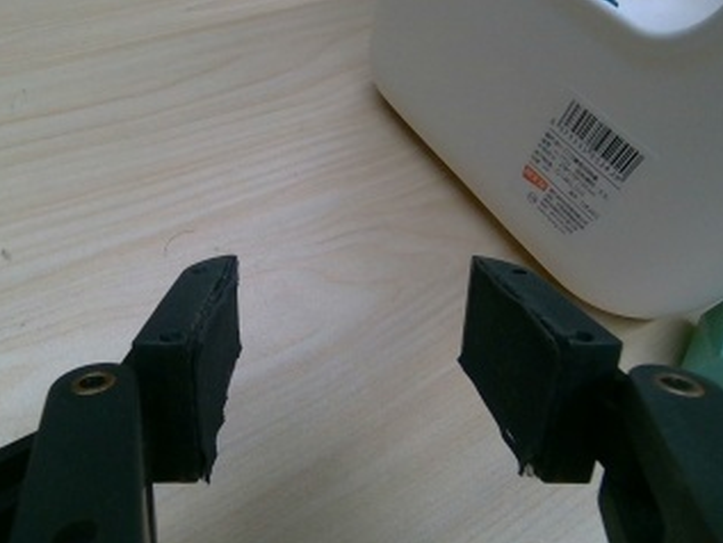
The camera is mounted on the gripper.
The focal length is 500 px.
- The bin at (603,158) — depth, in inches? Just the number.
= 5.4
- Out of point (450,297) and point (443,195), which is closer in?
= point (450,297)
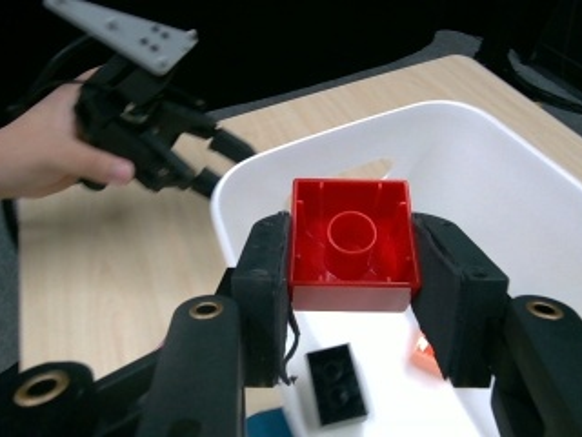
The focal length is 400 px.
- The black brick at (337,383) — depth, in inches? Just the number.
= 10.3
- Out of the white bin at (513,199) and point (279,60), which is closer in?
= white bin at (513,199)
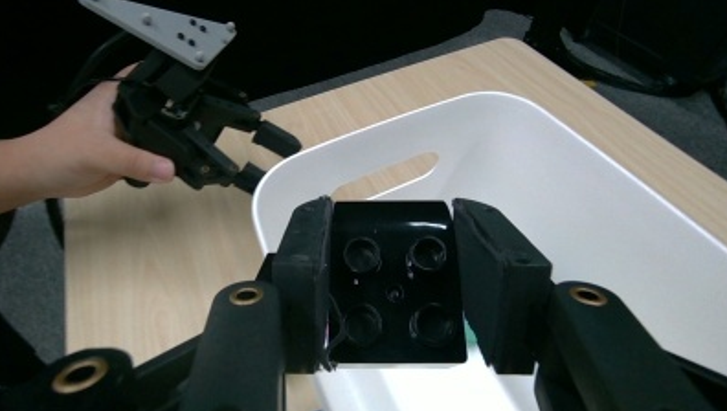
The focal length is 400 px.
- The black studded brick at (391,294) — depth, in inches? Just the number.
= 3.8
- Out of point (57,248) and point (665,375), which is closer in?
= point (665,375)
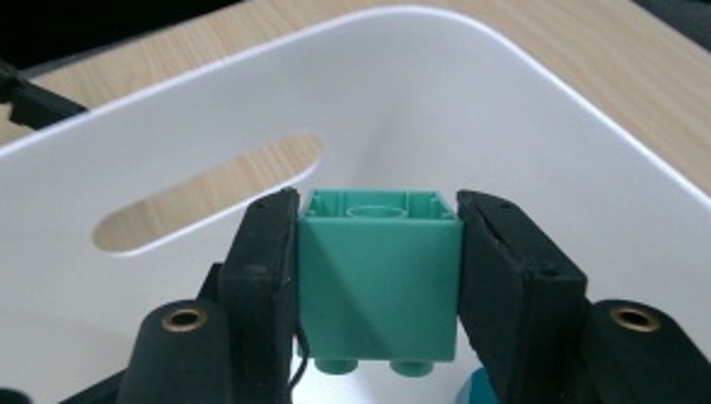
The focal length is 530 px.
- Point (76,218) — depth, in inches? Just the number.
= 6.1
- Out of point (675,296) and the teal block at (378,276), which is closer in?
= teal block at (378,276)
